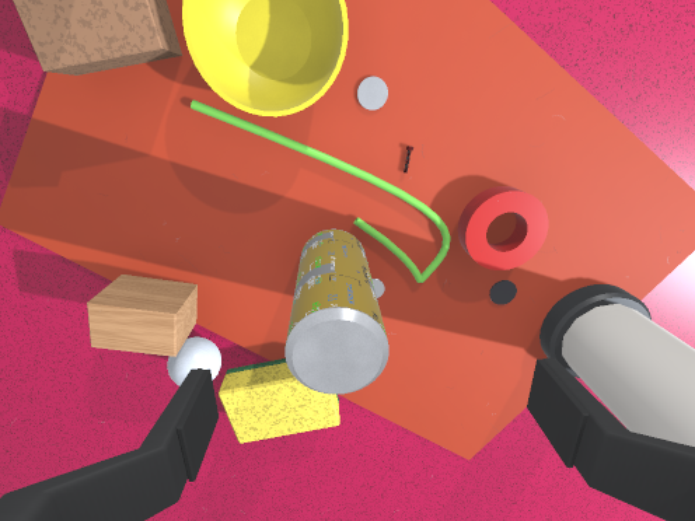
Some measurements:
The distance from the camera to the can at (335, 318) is 17.8 cm.
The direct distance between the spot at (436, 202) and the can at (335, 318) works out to 15.9 cm.
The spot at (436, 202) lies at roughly 29.7 cm from the camera.
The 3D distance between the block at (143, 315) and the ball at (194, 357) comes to 5.6 cm.
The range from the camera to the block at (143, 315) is 26.5 cm.
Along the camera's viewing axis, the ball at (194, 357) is 29.9 cm out.
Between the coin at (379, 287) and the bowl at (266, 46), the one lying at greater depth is the coin.
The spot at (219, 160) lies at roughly 27.6 cm from the camera.
